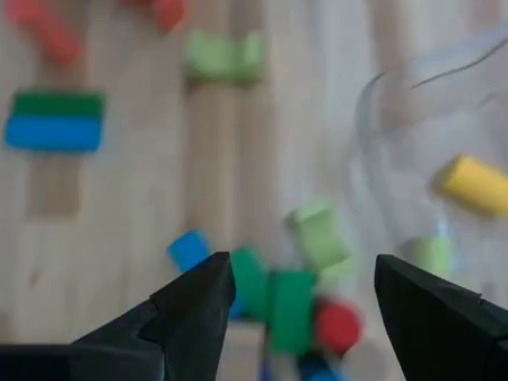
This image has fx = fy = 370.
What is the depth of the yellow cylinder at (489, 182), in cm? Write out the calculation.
Real size ≈ 3.5 cm
Edge pixels: (477, 208), (497, 168)
Size in the image = sqrt((497 - 477)^2 + (208 - 168)^2) = 45 px
Depth = focal length * real size / size in the image = 370 * 3.5 / 45 = 28.8 cm
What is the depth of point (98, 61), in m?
0.334
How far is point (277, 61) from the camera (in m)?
0.339
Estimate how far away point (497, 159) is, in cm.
32.7
